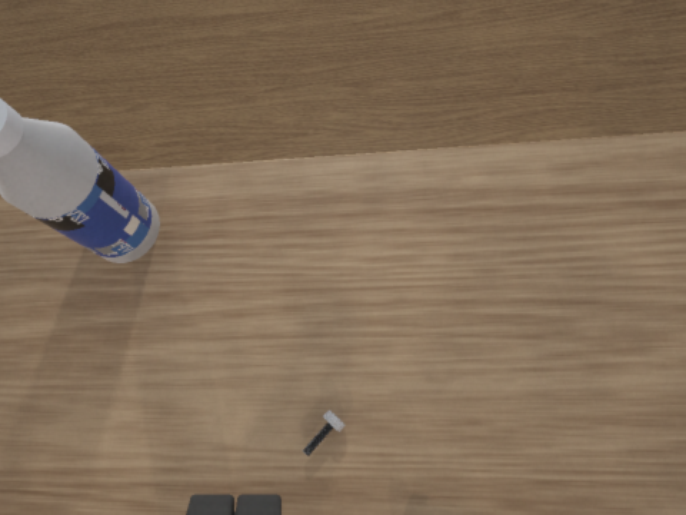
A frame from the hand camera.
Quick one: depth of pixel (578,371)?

It's about 34.4 centimetres away.

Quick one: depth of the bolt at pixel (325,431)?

It's about 33.4 centimetres away.

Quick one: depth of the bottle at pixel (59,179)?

It's about 28.3 centimetres away.

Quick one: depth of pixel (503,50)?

It's about 140.2 centimetres away.

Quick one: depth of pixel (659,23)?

It's about 138.8 centimetres away.

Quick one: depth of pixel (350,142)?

It's about 135.7 centimetres away.

